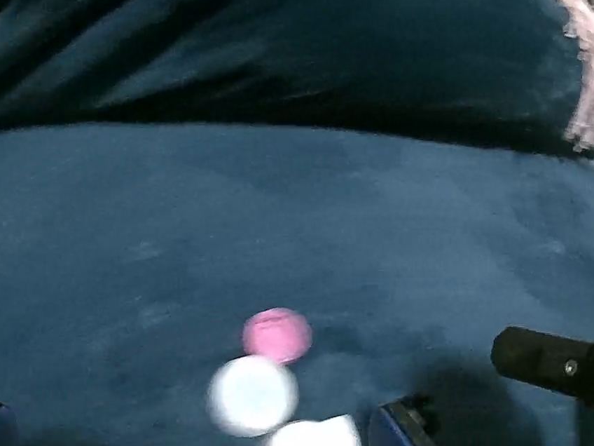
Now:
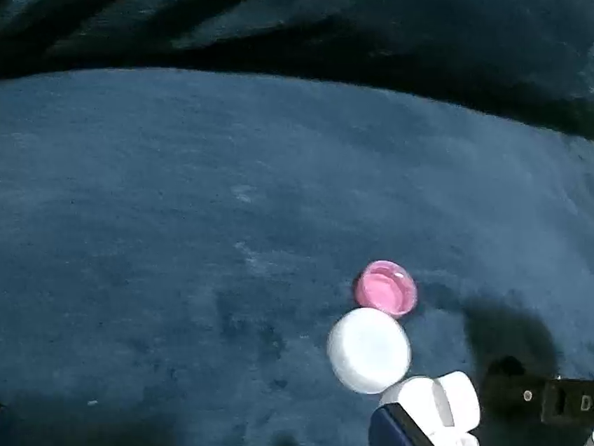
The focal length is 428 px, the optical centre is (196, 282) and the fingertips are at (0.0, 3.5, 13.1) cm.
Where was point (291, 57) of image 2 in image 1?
[208, 106]
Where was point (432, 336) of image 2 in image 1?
[325, 379]
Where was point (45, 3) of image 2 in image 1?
out of view
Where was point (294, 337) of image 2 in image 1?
[176, 385]
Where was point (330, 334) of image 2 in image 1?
[210, 382]
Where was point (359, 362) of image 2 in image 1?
[235, 408]
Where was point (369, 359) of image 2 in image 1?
[246, 405]
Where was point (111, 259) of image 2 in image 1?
[20, 316]
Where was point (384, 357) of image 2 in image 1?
[262, 403]
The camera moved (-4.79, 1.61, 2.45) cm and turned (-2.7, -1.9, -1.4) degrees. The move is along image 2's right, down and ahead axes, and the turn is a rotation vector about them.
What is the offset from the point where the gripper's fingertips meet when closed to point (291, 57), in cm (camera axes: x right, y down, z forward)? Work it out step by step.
Match in image 1: (208, 106)
Lens distortion: too large to triangulate
Depth by eye ≈ 28.8 cm
Right of the camera ≈ 7.2 cm
Down from the camera ≈ -17.1 cm
From the fingertips = (right, down, depth) - fingertips = (7.2, -17.1, 28.8) - (0.0, 3.5, 13.1) = (7.2, -20.6, 15.7) cm
Between the fingers? no
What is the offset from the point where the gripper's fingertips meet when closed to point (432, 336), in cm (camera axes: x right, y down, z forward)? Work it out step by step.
Match in image 1: (325, 379)
Lens distortion: too large to triangulate
Depth by eye ≈ 20.2 cm
Right of the camera ≈ 12.6 cm
Down from the camera ≈ 2.9 cm
From the fingertips = (right, down, depth) - fingertips = (12.6, 2.9, 20.2) - (0.0, 3.5, 13.1) = (12.6, -0.6, 7.1) cm
Between the fingers? no
